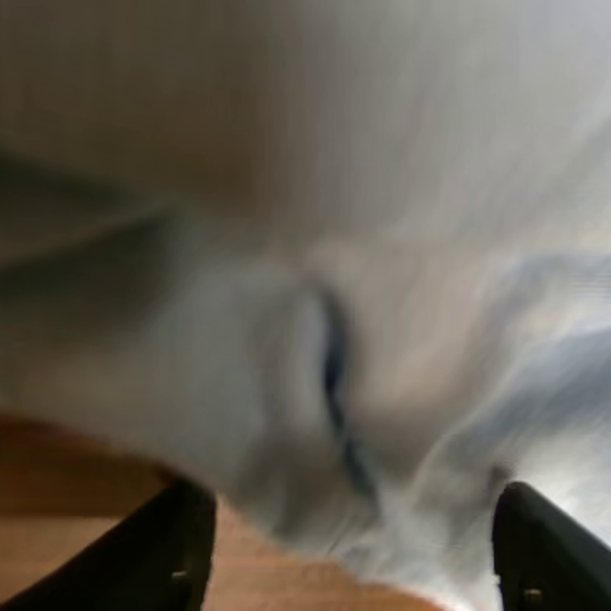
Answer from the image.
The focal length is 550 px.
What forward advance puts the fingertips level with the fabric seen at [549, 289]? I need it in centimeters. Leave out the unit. 1.8
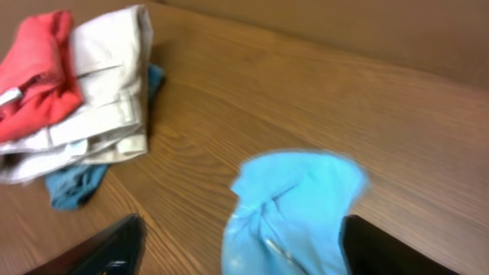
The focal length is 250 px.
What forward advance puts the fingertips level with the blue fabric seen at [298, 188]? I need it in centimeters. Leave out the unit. 18.4
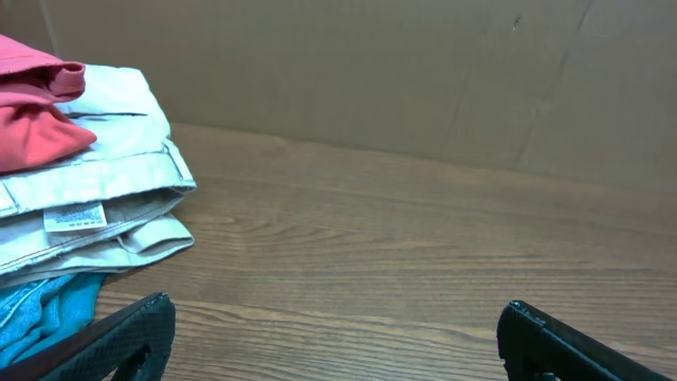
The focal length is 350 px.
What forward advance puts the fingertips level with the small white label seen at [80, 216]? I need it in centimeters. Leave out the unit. 15.0
